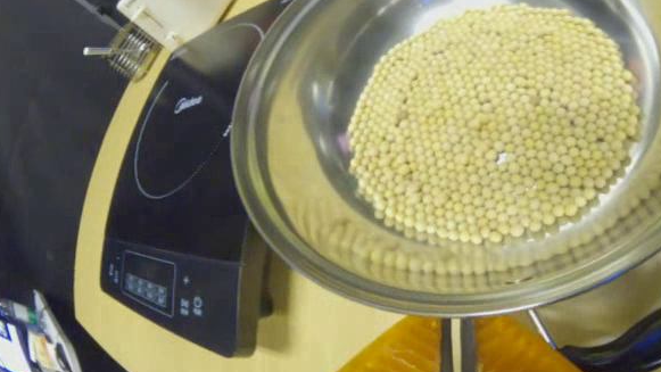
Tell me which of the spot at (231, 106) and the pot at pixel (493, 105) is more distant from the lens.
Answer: The spot at (231, 106).
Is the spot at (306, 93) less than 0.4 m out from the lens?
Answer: Yes.
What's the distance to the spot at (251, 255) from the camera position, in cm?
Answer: 22.5 cm.
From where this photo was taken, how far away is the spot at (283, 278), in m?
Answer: 0.259 m.
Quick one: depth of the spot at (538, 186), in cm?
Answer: 15.9 cm.
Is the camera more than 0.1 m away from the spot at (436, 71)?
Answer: Yes.
